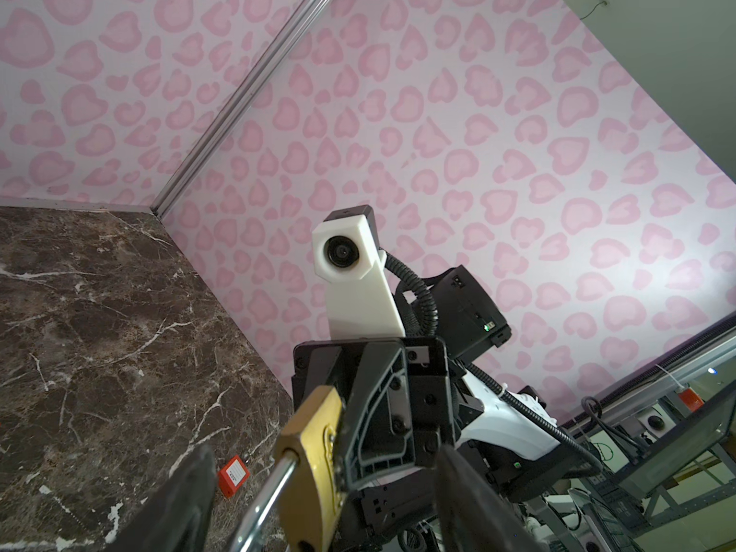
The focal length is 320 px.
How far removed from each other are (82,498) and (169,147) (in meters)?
0.657

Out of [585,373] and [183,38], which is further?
[585,373]

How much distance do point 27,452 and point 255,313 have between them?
1.801 ft

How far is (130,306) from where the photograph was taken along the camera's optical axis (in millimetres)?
537

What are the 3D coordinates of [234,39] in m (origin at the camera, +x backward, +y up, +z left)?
(-0.626, 0.450, 0.273)

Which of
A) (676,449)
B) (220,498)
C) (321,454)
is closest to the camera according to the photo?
(321,454)

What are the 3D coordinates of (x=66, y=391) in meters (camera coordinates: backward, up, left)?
(-0.375, -0.145, 0.404)

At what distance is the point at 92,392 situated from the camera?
0.402 m

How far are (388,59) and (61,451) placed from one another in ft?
2.796

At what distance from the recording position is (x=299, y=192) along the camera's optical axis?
31.00 inches

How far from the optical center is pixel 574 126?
2.334 ft

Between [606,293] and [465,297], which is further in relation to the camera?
[606,293]

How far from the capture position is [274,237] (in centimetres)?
81.2

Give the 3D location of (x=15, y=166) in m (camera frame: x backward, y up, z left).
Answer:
(-0.456, 0.172, 0.586)

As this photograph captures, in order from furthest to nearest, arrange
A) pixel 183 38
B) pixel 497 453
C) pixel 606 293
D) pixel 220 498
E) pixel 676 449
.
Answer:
pixel 606 293 > pixel 676 449 > pixel 183 38 > pixel 220 498 > pixel 497 453

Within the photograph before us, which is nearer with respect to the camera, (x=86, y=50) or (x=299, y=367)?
(x=299, y=367)

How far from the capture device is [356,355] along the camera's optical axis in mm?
200

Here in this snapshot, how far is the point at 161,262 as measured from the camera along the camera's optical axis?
67.8 cm

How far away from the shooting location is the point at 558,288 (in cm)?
75.1

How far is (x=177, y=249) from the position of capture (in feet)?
2.469

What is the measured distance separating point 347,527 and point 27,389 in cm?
46.3

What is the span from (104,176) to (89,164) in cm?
5.1

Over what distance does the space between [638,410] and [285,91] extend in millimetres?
987
